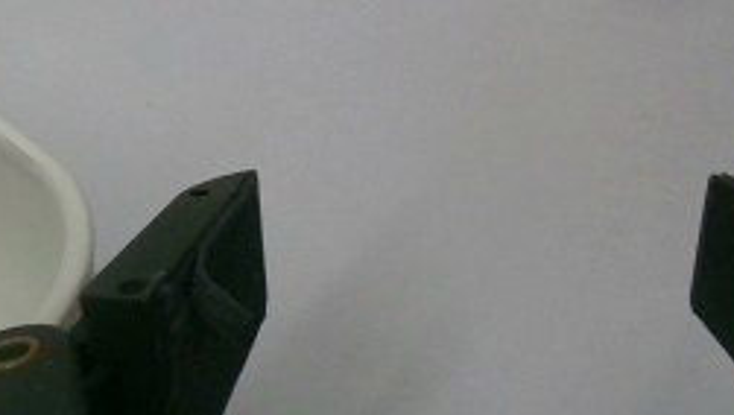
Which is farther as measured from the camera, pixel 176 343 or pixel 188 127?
pixel 188 127

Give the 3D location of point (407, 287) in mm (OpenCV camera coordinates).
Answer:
(13, 24, 194)

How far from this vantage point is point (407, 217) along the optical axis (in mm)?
209

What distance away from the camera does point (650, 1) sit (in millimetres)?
300

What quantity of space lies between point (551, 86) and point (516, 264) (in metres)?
0.090

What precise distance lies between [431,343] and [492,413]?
26mm

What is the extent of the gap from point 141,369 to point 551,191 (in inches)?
7.05

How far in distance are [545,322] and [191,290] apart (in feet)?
0.462

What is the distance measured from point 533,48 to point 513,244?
0.338 ft

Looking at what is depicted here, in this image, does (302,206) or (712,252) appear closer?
(712,252)

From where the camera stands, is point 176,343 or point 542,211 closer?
point 176,343

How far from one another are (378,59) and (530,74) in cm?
6.3

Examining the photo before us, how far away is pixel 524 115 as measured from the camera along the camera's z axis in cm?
24.4

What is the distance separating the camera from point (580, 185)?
0.227 metres

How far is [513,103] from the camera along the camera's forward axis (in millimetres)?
247

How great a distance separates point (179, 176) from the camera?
0.207 metres

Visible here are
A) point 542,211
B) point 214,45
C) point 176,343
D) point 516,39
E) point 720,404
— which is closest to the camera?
point 176,343

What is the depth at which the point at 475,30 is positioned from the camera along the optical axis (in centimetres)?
26.9

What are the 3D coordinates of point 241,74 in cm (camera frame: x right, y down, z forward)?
(-4.5, -4.9, 23.7)

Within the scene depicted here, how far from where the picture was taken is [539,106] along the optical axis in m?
0.248

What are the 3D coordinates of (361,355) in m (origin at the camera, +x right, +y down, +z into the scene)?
(-0.001, 0.042, 0.180)

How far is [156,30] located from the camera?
24.5cm

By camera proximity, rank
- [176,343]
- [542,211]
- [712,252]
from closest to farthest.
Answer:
[176,343] → [712,252] → [542,211]
